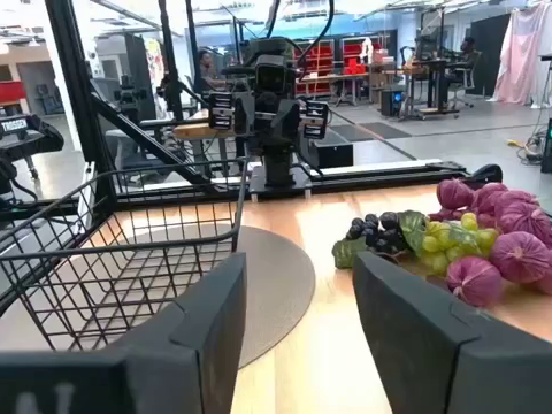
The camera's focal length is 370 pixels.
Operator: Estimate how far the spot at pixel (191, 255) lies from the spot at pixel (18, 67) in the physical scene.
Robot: About 5.00 m, straight-line.
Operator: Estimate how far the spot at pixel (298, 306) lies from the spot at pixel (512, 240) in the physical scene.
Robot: About 0.22 m, straight-line.
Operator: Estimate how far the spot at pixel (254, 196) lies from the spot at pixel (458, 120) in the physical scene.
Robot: About 5.09 m, straight-line.
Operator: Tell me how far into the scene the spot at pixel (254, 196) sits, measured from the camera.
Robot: Depth: 0.75 m.
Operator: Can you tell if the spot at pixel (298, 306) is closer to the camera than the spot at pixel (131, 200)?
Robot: Yes.
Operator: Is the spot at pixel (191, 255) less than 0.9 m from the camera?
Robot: Yes.
